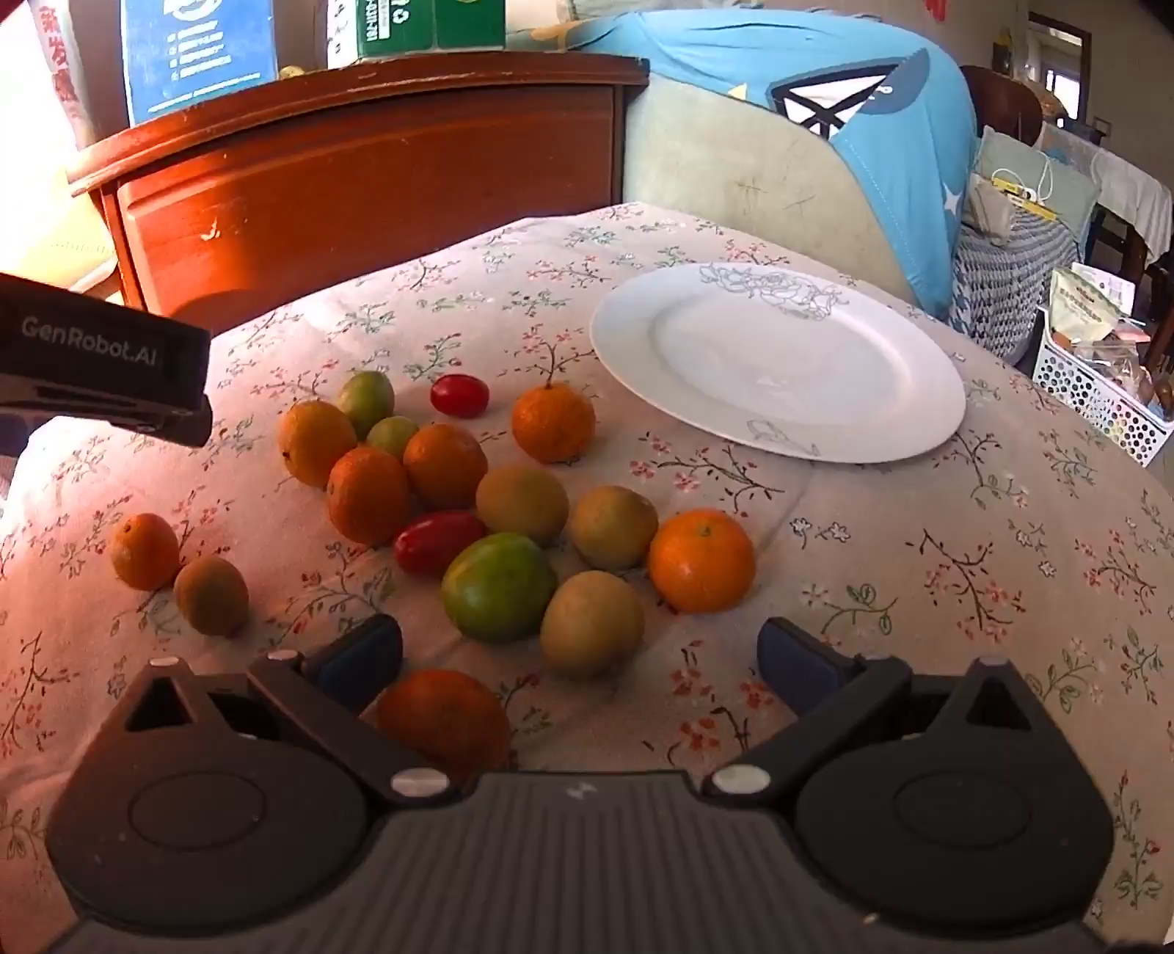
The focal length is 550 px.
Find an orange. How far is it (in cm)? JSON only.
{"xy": [698, 555], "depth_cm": 15.2}
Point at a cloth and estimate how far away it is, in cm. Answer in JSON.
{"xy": [1025, 541], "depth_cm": 17.9}
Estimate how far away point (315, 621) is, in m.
0.156
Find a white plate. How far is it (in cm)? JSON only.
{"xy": [789, 362], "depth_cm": 26.7}
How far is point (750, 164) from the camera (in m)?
0.380
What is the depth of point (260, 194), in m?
0.295
